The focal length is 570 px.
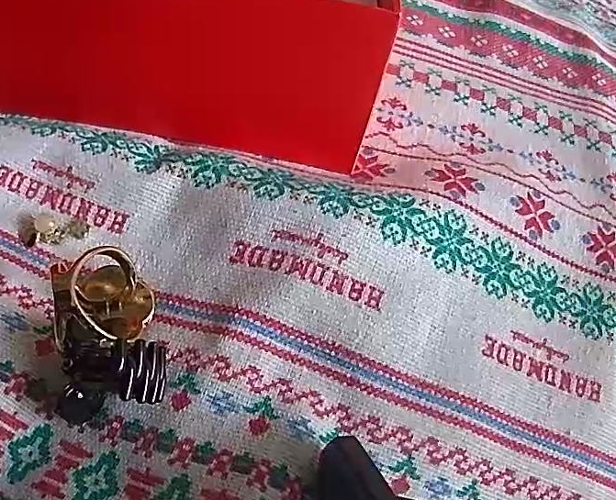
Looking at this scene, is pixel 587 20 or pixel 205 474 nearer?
pixel 205 474

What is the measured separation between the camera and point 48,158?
14.8cm

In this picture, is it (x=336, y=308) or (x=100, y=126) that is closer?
(x=336, y=308)

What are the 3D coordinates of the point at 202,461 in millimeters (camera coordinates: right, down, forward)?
(-21, 45, 113)

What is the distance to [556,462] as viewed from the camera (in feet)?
0.432

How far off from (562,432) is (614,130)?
5.12 inches

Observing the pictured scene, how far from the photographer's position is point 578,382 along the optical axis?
0.144 meters

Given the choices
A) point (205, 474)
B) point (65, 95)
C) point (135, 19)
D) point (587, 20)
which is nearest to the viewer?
point (205, 474)

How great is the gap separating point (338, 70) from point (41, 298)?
96 millimetres

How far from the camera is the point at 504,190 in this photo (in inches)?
6.71

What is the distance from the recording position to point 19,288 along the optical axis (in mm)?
129

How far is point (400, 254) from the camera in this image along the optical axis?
0.491ft

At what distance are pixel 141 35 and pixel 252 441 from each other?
10.5cm

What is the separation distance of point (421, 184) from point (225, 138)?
6.0 cm

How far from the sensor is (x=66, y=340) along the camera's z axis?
4.48 inches

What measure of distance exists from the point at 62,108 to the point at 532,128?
16.7 cm

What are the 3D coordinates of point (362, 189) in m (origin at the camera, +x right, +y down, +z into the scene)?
(0.016, -0.017, 0.159)

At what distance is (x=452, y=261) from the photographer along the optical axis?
0.155m

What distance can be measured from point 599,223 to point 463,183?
0.174 ft

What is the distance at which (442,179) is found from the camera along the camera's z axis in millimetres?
169

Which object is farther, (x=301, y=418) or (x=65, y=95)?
(x=65, y=95)

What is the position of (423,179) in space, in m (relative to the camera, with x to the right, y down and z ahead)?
(0.036, -0.021, 0.168)

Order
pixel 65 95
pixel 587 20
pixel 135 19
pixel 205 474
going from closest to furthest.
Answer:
pixel 205 474 < pixel 135 19 < pixel 65 95 < pixel 587 20
